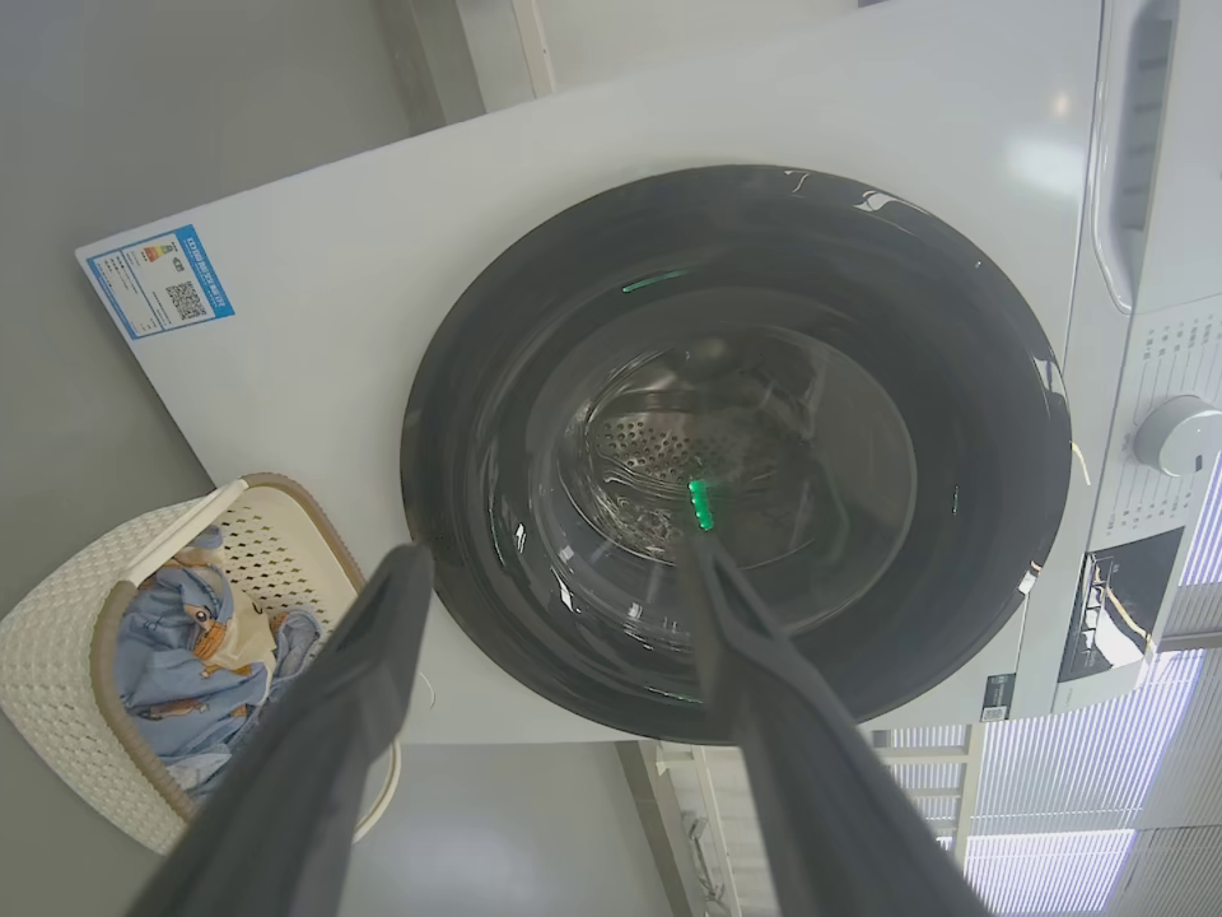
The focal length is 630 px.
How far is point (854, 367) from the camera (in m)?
0.428
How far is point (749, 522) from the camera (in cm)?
53.8
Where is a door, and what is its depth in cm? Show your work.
Position in the image: (472, 419)
Endpoints: (403, 505), (1065, 397)
Size in pixels = sqrt((1065 - 403)**2 + (505 - 397)**2) = 671 px
Actual size ~ 44.9 cm
Depth = focal length * actual size / size in pixels = 630 * 44.9 / 671 = 42.2 cm
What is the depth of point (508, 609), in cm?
52.4
